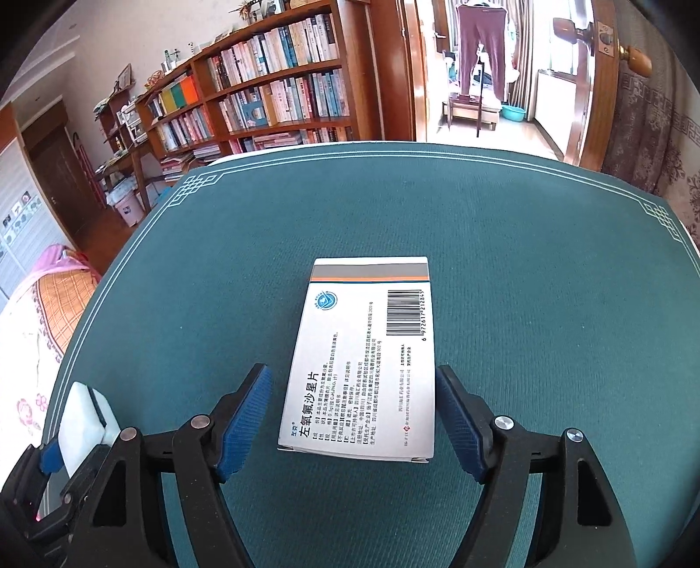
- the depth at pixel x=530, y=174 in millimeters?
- approximately 209 mm
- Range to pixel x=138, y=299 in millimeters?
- approximately 193 mm
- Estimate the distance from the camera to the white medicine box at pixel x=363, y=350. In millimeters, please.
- approximately 114 mm
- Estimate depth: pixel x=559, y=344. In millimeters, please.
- approximately 116 mm
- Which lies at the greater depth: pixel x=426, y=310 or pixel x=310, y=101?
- pixel x=310, y=101
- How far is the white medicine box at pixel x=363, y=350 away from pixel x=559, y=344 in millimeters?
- approximately 112 mm
